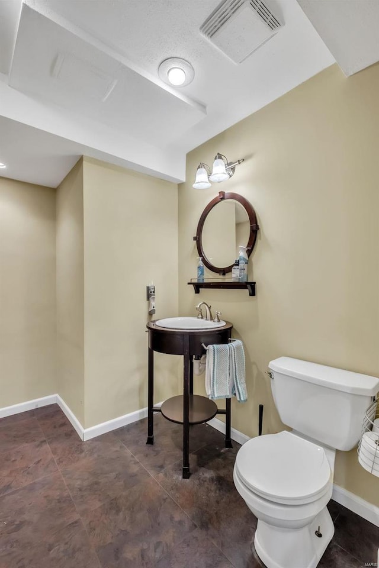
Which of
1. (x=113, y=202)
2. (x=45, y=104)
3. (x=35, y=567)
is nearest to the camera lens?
(x=35, y=567)

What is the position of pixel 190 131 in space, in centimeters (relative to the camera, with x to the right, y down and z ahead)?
(1, -125, 211)

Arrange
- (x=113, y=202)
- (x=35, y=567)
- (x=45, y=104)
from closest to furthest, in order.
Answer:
(x=35, y=567)
(x=45, y=104)
(x=113, y=202)

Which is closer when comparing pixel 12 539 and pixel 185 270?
pixel 12 539

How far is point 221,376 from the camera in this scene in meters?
1.69

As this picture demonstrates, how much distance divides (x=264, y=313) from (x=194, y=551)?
130cm

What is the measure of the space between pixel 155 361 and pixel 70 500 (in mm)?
1135

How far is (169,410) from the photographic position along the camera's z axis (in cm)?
199

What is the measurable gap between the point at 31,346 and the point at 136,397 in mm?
1197

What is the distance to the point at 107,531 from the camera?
129 centimetres

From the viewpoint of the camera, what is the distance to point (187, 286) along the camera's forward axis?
2482mm

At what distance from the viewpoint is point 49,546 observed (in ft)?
3.98

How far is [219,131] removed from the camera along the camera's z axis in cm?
212

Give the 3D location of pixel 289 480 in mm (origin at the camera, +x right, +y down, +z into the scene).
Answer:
(410, 801, 1058)

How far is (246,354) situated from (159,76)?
192 centimetres

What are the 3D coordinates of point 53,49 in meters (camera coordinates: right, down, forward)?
(-0.69, -1.19, 1.32)

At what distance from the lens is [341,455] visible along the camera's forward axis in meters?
1.43

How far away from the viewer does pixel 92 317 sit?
6.69ft

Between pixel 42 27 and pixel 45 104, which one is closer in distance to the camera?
pixel 42 27

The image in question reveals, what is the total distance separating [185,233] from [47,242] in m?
1.43

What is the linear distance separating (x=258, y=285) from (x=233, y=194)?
29.2 inches

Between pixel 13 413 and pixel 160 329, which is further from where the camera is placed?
pixel 13 413

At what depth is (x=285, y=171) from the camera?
1.71 m
